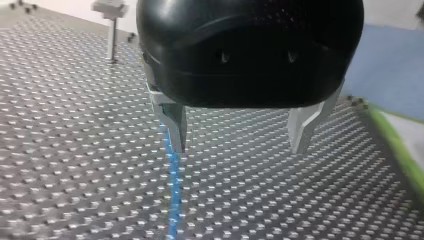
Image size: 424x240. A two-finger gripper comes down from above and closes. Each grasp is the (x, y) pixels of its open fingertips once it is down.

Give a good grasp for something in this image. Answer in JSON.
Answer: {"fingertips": [[162, 189], [187, 191]]}

